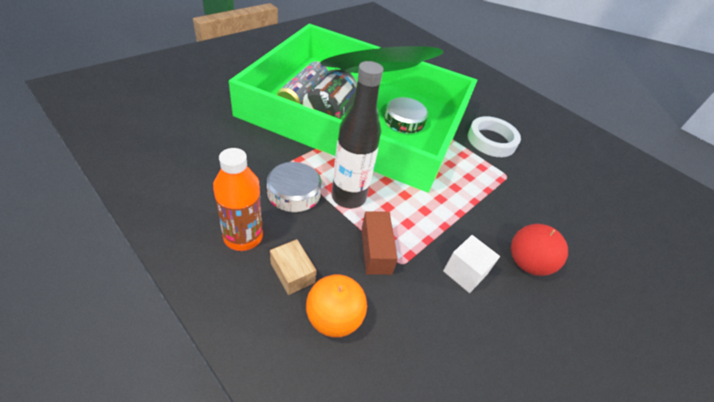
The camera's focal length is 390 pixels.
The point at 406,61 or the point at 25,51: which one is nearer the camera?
the point at 406,61
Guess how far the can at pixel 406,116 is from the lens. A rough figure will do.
759 mm
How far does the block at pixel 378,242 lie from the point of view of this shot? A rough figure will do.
539 mm
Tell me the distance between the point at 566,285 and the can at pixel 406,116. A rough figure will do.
405 mm
